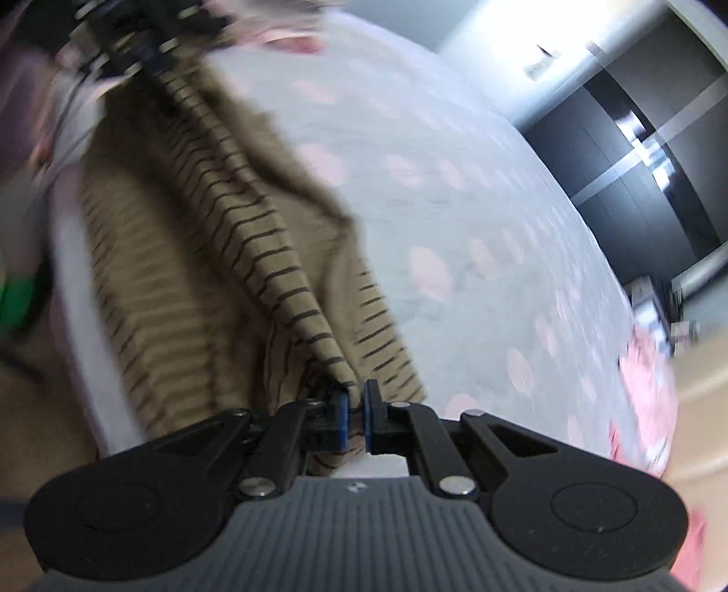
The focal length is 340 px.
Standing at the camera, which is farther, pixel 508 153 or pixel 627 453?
pixel 508 153

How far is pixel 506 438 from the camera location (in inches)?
2.96

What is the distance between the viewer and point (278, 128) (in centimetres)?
37.3

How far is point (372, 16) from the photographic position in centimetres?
160.8

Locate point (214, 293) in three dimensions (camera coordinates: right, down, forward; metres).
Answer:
(-0.081, -0.008, 0.179)

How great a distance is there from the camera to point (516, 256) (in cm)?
59.6

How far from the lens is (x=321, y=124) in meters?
0.429

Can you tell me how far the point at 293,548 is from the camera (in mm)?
40

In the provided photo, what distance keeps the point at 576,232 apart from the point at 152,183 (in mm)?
1297

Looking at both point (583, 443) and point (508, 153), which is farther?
point (508, 153)

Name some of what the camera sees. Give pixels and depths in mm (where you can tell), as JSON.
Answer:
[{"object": "striped tan garment", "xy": [255, 237]}, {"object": "dotted bedsheet", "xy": [455, 191], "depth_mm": 565}]

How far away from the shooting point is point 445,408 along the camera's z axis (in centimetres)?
32.5

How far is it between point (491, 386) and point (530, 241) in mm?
449

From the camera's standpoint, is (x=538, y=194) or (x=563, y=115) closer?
(x=538, y=194)

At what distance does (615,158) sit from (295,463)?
8.508 ft

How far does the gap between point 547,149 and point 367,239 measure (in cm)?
236.4

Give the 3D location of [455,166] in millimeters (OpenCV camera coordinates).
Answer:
(190, -285, 629)

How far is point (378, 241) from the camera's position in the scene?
38.0 cm
